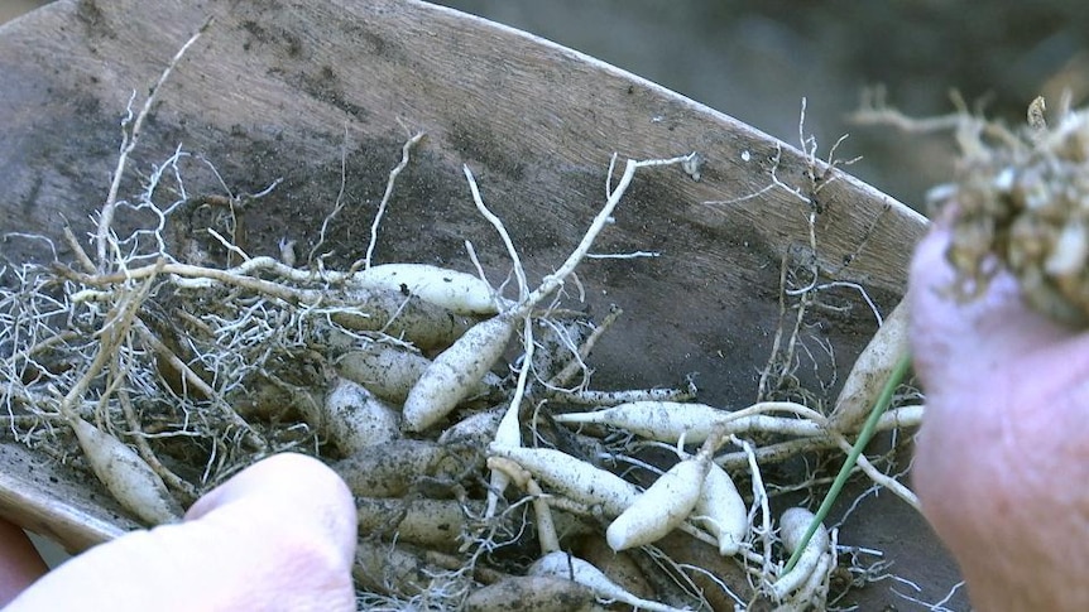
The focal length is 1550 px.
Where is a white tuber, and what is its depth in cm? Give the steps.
Location: (126, 475)
Opposite edges: (68, 418), (172, 521)
Size in the image = sqrt((172 - 68)**2 + (521 - 418)**2) = 146 px
Physical size ~ 2.1 cm
Depth = focal length * physical size / size in the image = 1550 * 2.1 / 146 = 22.3 cm
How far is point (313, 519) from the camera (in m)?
0.177
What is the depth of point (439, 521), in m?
0.227
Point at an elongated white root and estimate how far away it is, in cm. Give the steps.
Location: (500, 326)
Opposite edges: (407, 427), (692, 154)
Size in the image = sqrt((692 - 407)**2 + (427 - 154)**2) = 395 px
Physical size ~ 5.9 cm
Depth = focal length * physical size / size in the image = 1550 * 5.9 / 395 = 23.2 cm
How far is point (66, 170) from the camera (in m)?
0.268
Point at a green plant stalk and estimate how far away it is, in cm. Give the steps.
Location: (854, 452)
Opposite edges: (788, 570), (910, 353)
Size in the image = sqrt((910 - 788)**2 + (570 - 353)**2) = 249 px
Physical size ~ 2.9 cm
Depth = focal length * physical size / size in the image = 1550 * 2.9 / 249 = 18.1 cm
